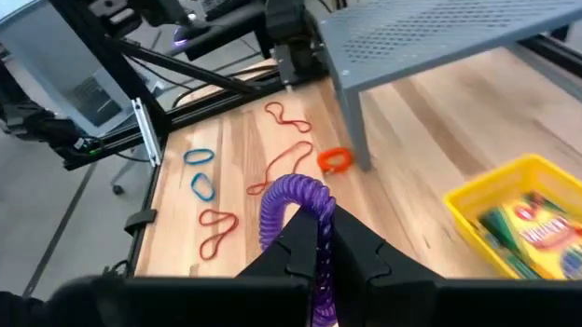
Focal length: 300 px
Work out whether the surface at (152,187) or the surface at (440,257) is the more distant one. the surface at (152,187)
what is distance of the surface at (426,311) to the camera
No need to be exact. 4 cm
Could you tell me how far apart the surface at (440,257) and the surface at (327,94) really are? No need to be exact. 39 cm
